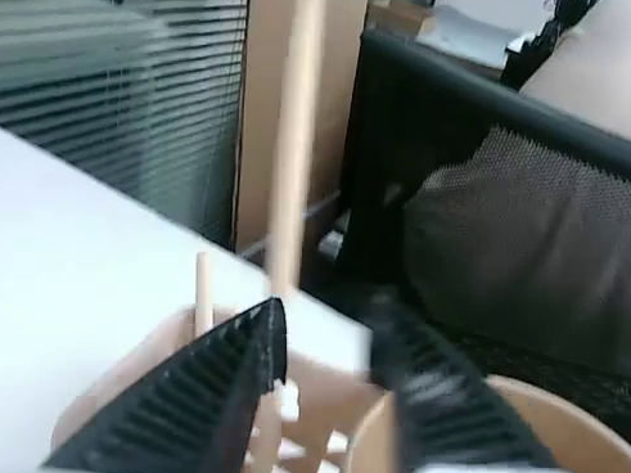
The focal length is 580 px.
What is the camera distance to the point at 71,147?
919 millimetres

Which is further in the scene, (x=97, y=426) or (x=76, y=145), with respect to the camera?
(x=76, y=145)

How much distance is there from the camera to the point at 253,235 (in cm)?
130.8

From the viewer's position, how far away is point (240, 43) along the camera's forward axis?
1.16 meters

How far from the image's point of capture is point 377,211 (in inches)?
25.19

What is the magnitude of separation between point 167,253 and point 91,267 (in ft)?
0.20

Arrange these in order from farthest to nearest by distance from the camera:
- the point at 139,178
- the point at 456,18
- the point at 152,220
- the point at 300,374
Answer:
the point at 456,18, the point at 139,178, the point at 152,220, the point at 300,374

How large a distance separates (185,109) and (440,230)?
26.80 inches

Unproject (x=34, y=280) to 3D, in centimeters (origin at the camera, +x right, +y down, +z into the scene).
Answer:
(-20.2, 3.2, 41.9)

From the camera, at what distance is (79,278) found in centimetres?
43.0

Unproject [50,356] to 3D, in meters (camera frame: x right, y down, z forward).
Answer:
(-0.166, 0.075, 0.367)

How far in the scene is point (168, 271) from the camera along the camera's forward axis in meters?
0.46

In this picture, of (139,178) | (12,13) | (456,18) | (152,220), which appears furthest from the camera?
(456,18)

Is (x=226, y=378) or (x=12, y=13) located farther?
(x=12, y=13)

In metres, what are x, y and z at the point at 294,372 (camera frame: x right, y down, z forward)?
(-0.007, 0.045, 0.194)

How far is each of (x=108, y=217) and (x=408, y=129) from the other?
0.924 ft

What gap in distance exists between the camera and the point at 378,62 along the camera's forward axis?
1.660 feet

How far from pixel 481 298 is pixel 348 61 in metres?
0.90

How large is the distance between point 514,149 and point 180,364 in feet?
1.53

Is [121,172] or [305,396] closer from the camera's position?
[305,396]

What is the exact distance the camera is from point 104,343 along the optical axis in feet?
1.26

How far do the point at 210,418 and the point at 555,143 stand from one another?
0.44 m

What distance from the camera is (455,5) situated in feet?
6.47
